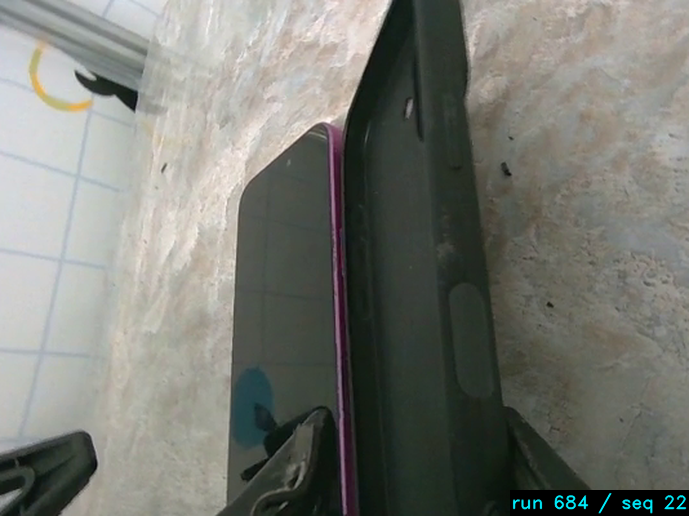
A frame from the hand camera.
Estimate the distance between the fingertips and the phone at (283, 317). 9.2 cm
